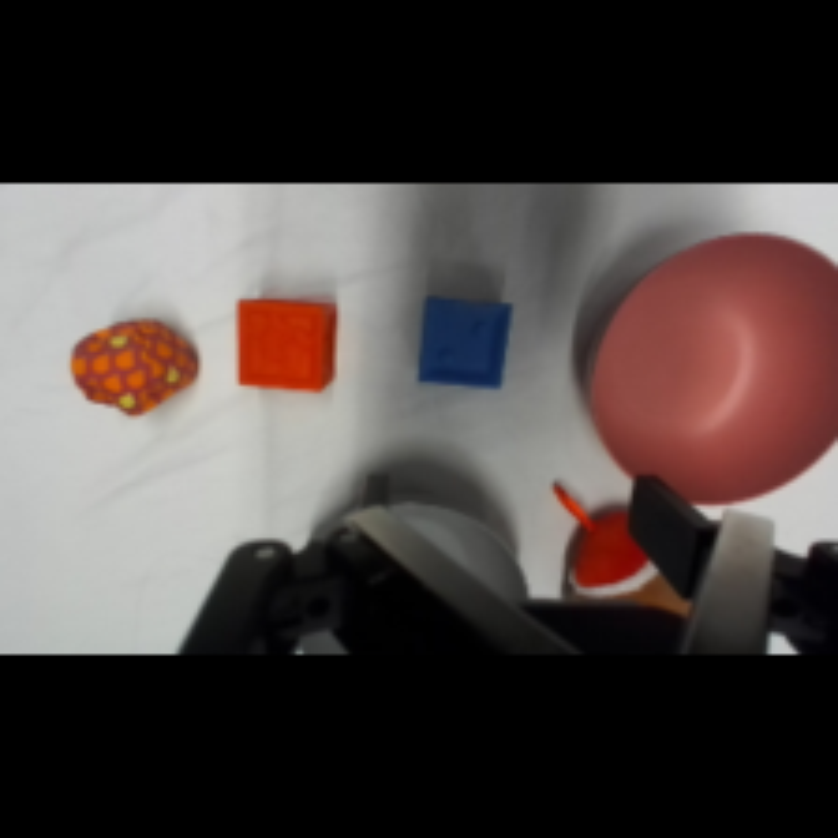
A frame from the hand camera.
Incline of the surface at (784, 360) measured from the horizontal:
48°
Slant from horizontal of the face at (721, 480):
70°
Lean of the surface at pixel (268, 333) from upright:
88°
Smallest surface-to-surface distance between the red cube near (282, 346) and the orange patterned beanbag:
2 inches
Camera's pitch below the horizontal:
77°
